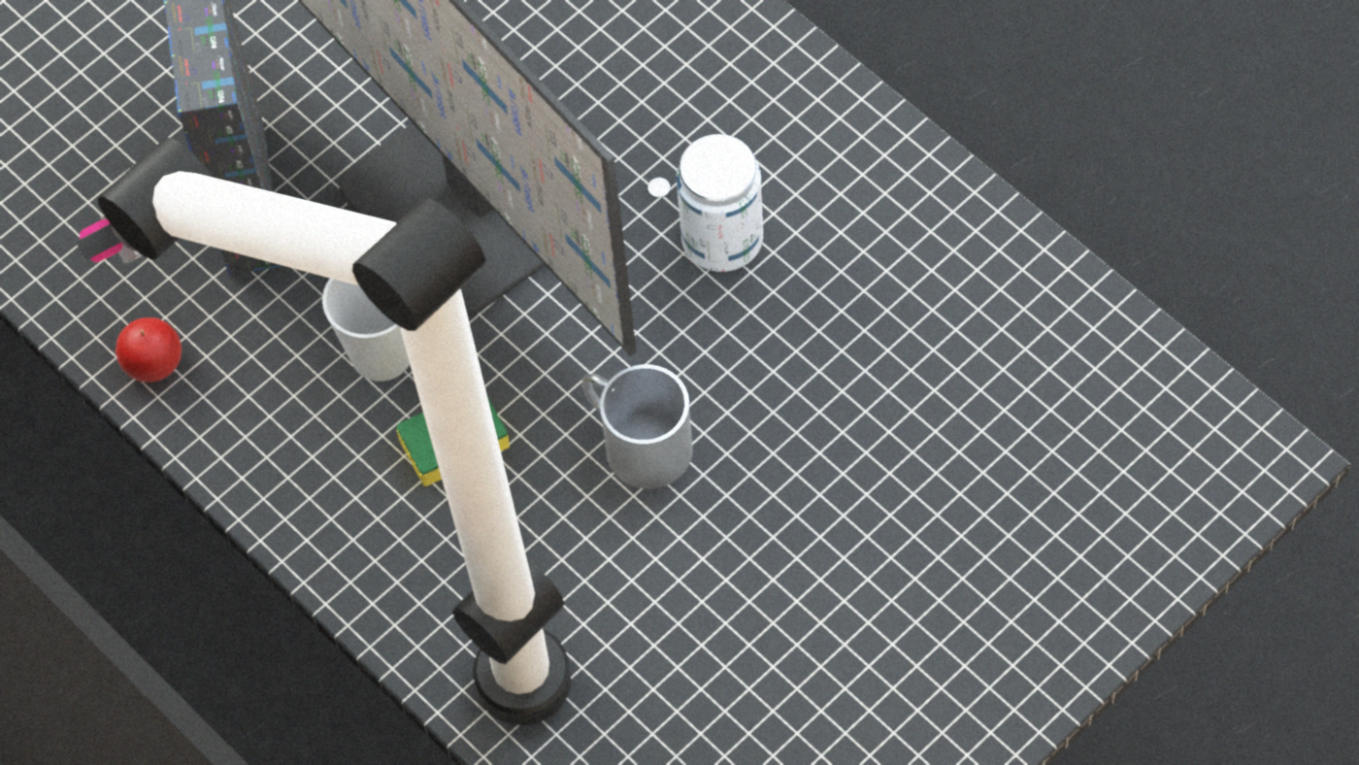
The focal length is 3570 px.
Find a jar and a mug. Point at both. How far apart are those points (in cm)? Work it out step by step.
Jar: pixel (719, 203), depth ≈ 347.8 cm
Mug: pixel (644, 424), depth ≈ 351.4 cm
Offset across the image ≈ 22.8 cm
Depth offset = 351.4 - 347.8 = 3.6 cm
Distance = √(offset across the image² + depth offset²) = √(22.8² + 3.6²) = 23.1 cm
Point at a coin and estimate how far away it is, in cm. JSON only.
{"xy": [658, 187], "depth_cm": 364.3}
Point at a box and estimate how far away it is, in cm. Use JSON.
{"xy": [218, 102], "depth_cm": 335.0}
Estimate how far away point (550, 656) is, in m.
3.368
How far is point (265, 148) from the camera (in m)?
3.666
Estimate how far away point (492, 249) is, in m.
3.609
